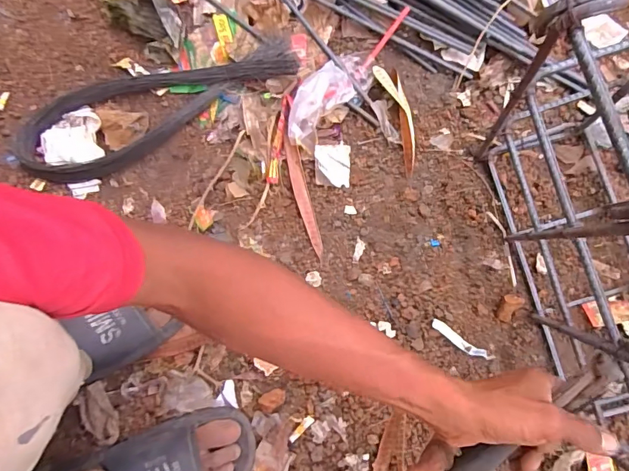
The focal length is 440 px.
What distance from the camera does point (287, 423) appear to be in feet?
1.863

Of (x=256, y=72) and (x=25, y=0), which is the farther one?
(x=25, y=0)

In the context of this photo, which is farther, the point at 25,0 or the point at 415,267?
the point at 25,0

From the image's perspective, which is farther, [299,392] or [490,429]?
[299,392]

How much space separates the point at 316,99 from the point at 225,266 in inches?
13.70

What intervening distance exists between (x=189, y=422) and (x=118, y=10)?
574 mm

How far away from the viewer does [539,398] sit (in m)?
0.321

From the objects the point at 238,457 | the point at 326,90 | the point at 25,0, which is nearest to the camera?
the point at 238,457

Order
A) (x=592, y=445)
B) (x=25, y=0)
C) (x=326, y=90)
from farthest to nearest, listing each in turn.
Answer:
(x=25, y=0) → (x=326, y=90) → (x=592, y=445)

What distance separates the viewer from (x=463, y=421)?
326 millimetres

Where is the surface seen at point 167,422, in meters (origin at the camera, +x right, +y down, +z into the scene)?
(-0.178, 0.230, 0.564)

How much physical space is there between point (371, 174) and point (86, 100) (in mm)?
418

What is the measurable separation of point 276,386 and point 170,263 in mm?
335

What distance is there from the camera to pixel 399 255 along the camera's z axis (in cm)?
61.1

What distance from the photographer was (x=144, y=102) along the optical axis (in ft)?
2.168

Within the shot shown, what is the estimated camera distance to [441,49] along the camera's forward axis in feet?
2.191

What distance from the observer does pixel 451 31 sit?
2.145ft

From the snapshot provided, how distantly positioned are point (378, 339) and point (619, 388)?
0.447 m

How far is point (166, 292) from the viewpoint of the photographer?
0.316 meters

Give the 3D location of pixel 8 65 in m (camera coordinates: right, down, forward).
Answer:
(-0.444, -0.249, 0.700)

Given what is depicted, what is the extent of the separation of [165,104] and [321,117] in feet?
0.729

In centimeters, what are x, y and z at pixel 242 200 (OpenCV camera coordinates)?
(-9.8, -4.8, 63.4)

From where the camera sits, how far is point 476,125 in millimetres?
644
